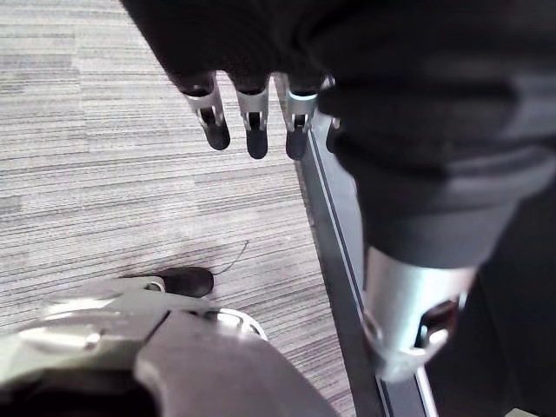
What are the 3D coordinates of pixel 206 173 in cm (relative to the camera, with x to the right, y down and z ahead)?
(-18.5, -10.0, 60.3)

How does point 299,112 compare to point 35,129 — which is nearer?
point 299,112

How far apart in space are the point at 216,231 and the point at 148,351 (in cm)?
46.3

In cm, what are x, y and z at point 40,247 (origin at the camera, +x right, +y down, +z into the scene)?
(-45.5, 5.4, 48.4)

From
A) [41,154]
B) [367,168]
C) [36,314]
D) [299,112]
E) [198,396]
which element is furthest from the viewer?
[41,154]

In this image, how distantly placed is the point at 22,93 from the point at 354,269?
752mm

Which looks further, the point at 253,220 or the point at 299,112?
the point at 253,220

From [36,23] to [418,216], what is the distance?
2.888ft

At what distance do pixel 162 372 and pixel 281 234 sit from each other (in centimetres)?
51.1

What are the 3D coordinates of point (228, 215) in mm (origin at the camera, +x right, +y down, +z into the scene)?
(-134, -3, 594)

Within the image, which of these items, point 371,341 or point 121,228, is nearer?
point 371,341

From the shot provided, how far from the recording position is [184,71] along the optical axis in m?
0.093

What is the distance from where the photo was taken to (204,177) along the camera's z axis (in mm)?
599

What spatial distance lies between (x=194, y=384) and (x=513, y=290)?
25.73 inches

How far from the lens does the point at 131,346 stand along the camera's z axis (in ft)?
0.474

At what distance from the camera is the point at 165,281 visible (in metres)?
0.512

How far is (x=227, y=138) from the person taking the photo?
0.167 m

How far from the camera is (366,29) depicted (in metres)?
0.052

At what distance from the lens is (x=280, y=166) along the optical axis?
658 mm

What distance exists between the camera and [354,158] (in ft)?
0.237

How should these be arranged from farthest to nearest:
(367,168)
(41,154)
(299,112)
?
(41,154) > (299,112) > (367,168)

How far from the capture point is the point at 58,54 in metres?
0.566

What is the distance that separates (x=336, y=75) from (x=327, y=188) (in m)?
0.472
